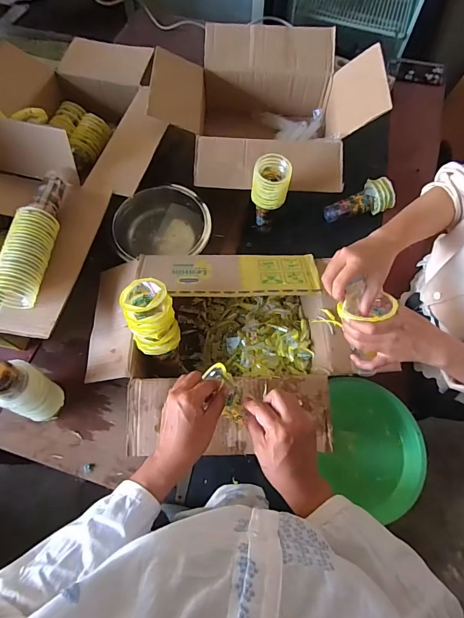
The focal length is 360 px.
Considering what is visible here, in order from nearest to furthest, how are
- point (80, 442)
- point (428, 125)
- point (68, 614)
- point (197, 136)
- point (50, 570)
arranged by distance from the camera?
point (68, 614) < point (50, 570) < point (80, 442) < point (197, 136) < point (428, 125)

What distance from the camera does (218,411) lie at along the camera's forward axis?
1.562 feet

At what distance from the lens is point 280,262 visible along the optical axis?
69.3 centimetres

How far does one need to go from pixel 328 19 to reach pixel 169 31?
555 millimetres

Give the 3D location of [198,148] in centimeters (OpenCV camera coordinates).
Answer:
(-7.6, -36.4, 81.9)

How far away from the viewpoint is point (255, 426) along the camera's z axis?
455 millimetres

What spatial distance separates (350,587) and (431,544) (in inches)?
51.72

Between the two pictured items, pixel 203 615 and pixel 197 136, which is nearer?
pixel 203 615

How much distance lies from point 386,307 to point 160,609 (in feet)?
1.396

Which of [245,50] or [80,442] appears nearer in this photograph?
[80,442]

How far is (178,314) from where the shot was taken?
779 mm

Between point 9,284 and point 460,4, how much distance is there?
1779 mm

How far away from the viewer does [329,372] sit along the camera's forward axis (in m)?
0.624

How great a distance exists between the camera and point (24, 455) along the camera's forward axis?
2.228ft

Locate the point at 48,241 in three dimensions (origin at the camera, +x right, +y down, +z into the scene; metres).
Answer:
(-0.338, -0.124, 0.668)

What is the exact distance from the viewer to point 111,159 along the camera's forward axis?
0.776 metres

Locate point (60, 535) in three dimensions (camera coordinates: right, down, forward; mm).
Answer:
(-180, 239, 382)

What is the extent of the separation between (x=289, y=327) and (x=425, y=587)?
1.433ft

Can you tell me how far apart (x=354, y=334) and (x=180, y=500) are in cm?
43.5

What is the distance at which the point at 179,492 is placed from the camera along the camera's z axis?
65.5 cm

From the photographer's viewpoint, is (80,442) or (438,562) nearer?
(80,442)

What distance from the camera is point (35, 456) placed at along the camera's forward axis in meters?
0.680

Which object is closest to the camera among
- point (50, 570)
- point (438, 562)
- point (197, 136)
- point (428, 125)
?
point (50, 570)
